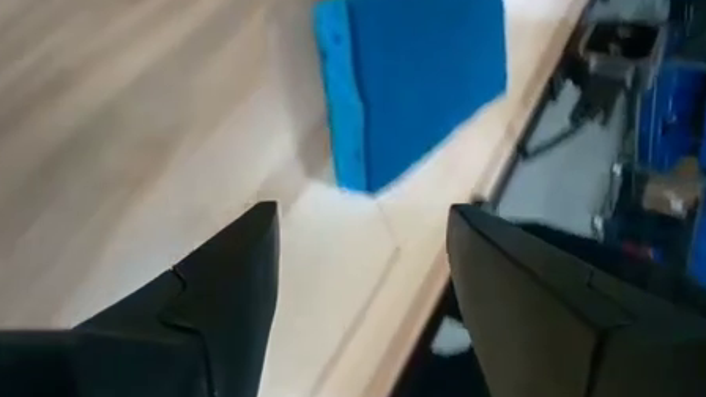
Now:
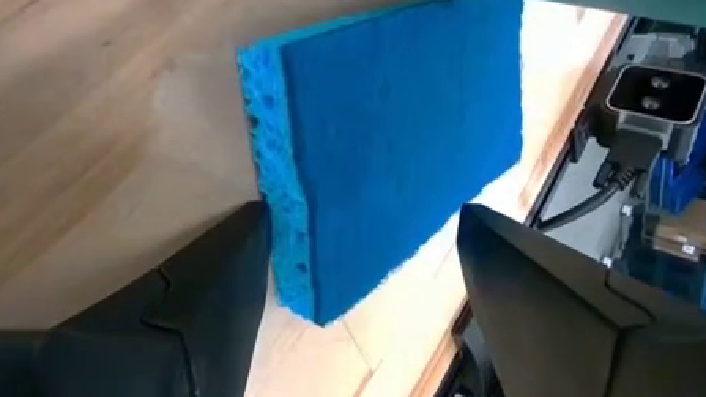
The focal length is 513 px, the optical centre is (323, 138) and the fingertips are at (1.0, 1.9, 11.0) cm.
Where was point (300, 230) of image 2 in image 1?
[357, 126]
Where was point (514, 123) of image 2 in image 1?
[500, 60]
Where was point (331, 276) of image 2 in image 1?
[377, 159]
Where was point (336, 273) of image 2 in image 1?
[381, 157]
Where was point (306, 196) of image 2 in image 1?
[362, 101]
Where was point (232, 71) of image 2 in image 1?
[305, 21]
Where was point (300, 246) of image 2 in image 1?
[356, 137]
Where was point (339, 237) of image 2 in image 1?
[384, 132]
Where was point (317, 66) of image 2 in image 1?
[370, 14]
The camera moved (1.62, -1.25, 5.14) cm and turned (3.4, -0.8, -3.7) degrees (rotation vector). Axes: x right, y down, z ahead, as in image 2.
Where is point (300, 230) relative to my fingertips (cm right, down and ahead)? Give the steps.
Match in image 1: (357, 126)
Lens distortion: small
Without the rotation = (357, 126) rotated by (-3.4, 0.8, 3.7) degrees = (364, 159)
Parallax in y = 159 - 230 = -71 px
Pixels from centre = 159 - 138 = 21 px
Depth = (focal length × move down - pixels from centre × move ahead) / parallax = (513 × (-1.25) - 21 × 5.14) / (-71) = (-641.25 - 107.94) / (-71) = -749.19 / (-71) = 10.6 cm
Right of the camera = (x - centre x) × depth / focal length = (300 - 323) × 10.6 / 513 = -0.5 cm
Down from the camera = (y - centre y) × depth / focal length = (230 - 138) × 10.6 / 513 = 1.9 cm
From the fingertips = (right, down, depth) - fingertips = (-0.5, 1.9, 10.6) - (1.0, 1.9, 11.0) = (-1.5, 0.0, -0.4) cm
Between the fingers? yes
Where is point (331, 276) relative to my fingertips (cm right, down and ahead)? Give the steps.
Match in image 1: (377, 159)
Lens distortion: small
Without the rotation = (377, 159) rotated by (-3.4, 0.8, 3.7) degrees = (382, 193)
Parallax in y = 193 - 276 = -83 px
Pixels from centre = 193 - 138 = 55 px
Depth = (focal length × move down - pixels from centre × move ahead) / parallax = (513 × (-1.25) - 55 × 5.14) / (-83) = (-641.25 - 282.7) / (-83) = -923.95 / (-83) = 11.1 cm
Right of the camera = (x - centre x) × depth / focal length = (331 - 323) × 11.1 / 513 = 0.2 cm
Down from the camera = (y - centre y) × depth / focal length = (276 - 138) × 11.1 / 513 = 3.0 cm
From the fingertips = (right, down, depth) - fingertips = (0.2, 3.0, 11.1) - (1.0, 1.9, 11.0) = (-0.8, 1.1, 0.1) cm
Between the fingers? maybe
